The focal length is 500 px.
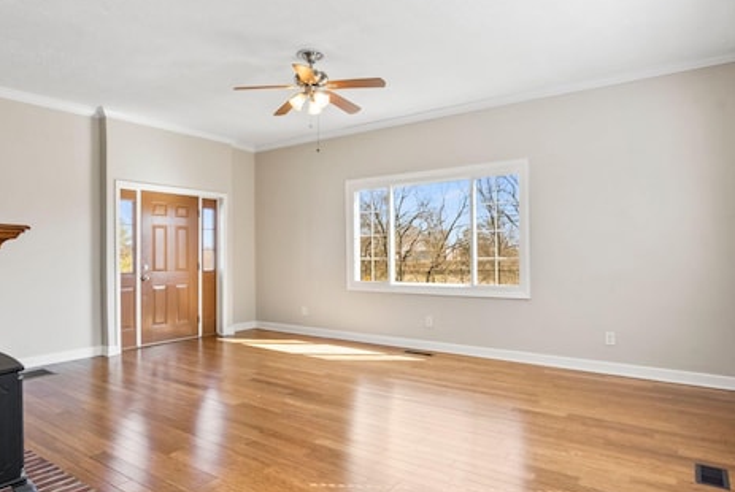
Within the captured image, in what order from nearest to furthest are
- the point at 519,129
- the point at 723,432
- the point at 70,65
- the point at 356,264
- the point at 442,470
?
the point at 442,470 < the point at 723,432 < the point at 70,65 < the point at 519,129 < the point at 356,264

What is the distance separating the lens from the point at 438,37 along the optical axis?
12.4 feet

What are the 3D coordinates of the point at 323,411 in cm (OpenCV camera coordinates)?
(-33, 121, 364)

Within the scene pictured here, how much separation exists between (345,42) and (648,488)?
3.35m

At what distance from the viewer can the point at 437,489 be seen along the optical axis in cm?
252

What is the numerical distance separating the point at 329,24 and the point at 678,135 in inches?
125

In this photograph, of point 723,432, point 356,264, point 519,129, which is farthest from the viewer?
point 356,264

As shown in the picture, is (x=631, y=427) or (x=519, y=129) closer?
(x=631, y=427)

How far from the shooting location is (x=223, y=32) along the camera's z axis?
3.53 metres

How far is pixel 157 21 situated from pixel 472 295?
3.98m

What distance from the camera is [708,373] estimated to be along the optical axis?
441cm

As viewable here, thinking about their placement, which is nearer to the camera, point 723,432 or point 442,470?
point 442,470

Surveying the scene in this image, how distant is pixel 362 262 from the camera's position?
21.3 feet

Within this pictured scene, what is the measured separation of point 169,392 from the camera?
401 cm

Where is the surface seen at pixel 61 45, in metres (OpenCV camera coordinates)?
(-2.36, -1.55, 3.64)

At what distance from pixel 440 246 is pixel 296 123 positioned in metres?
2.30

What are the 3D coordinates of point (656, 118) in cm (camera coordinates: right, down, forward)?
(252, -113, 460)

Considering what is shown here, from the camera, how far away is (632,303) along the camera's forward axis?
15.5ft

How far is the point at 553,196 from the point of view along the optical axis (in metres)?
5.09

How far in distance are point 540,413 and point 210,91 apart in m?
4.05

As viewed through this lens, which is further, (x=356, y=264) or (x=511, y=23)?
(x=356, y=264)

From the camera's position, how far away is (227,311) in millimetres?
6753

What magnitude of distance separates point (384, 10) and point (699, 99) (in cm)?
292
